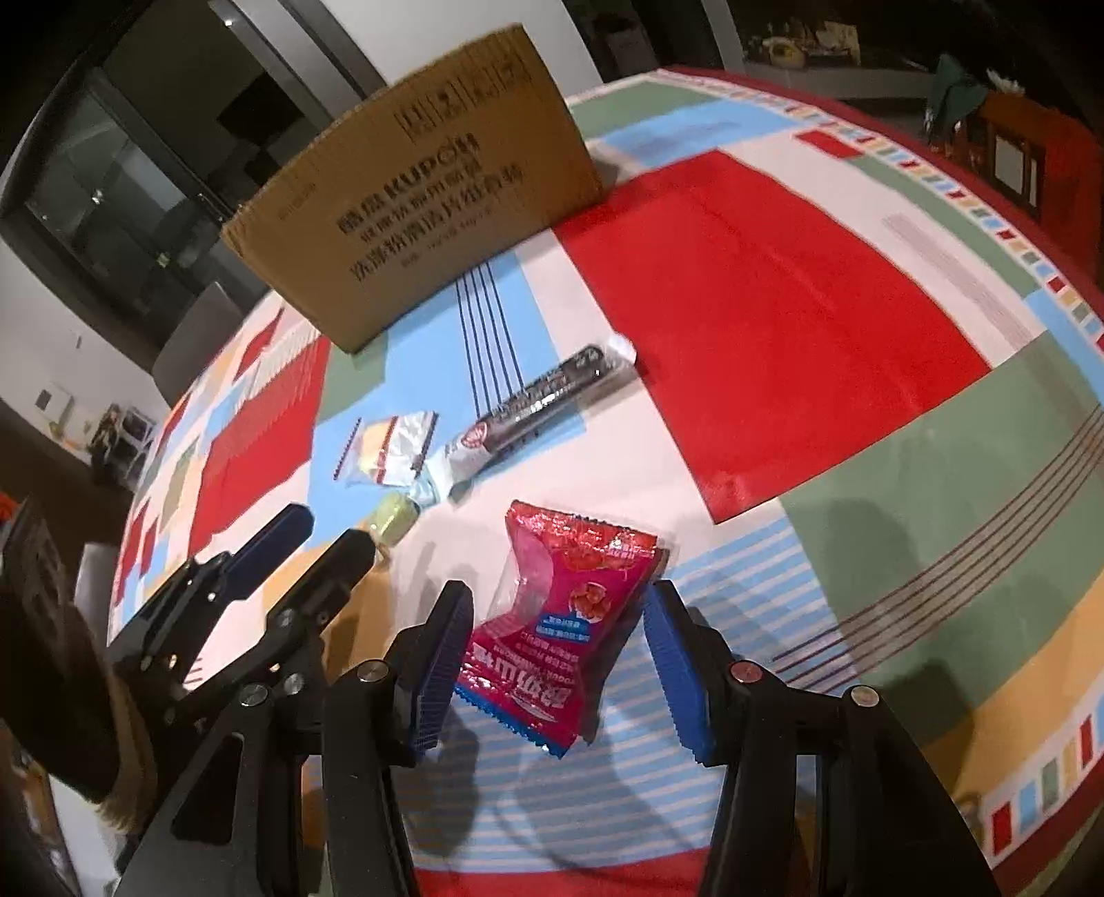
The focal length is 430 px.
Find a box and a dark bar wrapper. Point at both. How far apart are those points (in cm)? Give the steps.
Box: pixel (461, 160), depth ≈ 20.6 cm
Dark bar wrapper: pixel (592, 366), depth ≈ 17.4 cm
Offset across the image ≈ 16.8 cm
Depth offset = 20.6 − 17.4 = 3.2 cm
Straight-line distance = √(offset across the image² + depth offset²) = √(16.8² + 3.2²) = 17.1 cm
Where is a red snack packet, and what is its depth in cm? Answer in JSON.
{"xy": [580, 568], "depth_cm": 13.5}
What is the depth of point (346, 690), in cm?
6.9
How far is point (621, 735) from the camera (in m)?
0.122
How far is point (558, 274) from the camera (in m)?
0.239
